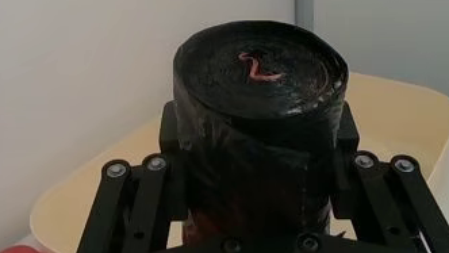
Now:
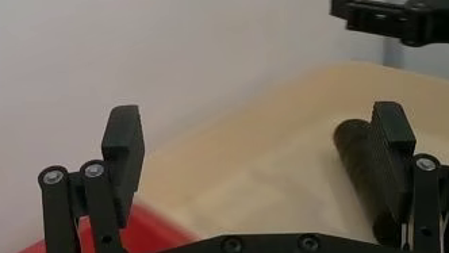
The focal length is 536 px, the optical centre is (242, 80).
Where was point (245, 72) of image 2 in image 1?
[154, 77]
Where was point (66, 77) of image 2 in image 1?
out of view
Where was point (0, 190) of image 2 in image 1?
out of view
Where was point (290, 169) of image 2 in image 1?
hidden
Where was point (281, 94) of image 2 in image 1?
hidden
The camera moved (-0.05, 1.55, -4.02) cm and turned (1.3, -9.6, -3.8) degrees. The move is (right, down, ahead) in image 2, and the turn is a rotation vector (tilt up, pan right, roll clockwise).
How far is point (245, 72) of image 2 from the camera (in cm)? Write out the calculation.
Same point in image 1: (154, 77)
Lens distortion: small
Without the rotation = (154, 77) rotated by (-1.3, 9.6, 3.8) degrees = (245, 86)
Disparity in y = 86 - 72 = 14 px
Pixels from centre = 86 - 80 = 6 px
Depth = (focal length * move down - pixels from centre * move ahead) / disparity = (536 * 1.55 - 6 * (-4.02)) / 14 = (830.8 - (-24.12)) / 14 = 854.92 / 14 = 61.1 cm
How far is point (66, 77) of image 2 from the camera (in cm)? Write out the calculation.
Same point in image 1: out of view, so can't triangulate
Depth: about 46.3 cm
